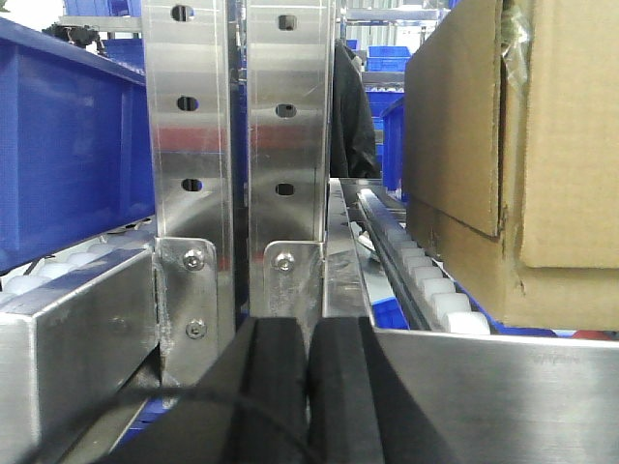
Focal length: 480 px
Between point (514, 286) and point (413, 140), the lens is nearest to point (514, 286).
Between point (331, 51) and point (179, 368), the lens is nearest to point (331, 51).
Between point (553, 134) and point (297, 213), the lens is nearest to point (553, 134).
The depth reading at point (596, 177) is 24 centimeters.
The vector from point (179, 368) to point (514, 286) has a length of 21 centimeters.
